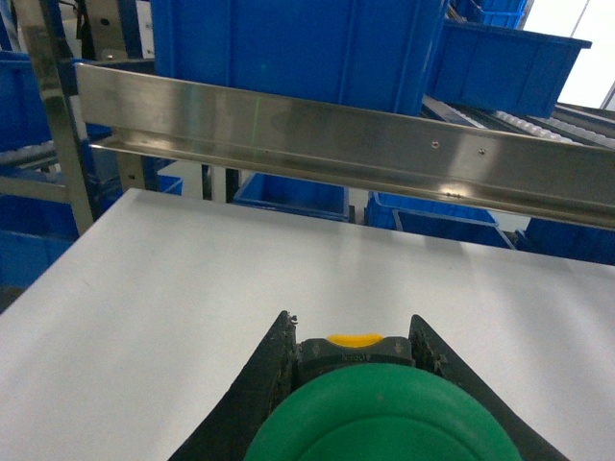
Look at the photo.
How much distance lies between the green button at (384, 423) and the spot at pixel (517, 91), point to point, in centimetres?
approximately 103.9 cm
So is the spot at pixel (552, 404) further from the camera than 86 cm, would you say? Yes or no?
no
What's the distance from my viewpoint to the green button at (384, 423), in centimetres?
approximately 6.1 cm
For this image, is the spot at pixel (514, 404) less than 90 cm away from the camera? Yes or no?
yes
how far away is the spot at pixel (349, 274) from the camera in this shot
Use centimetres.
approximately 49.5 cm
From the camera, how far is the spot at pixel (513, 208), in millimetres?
approximately 517 mm
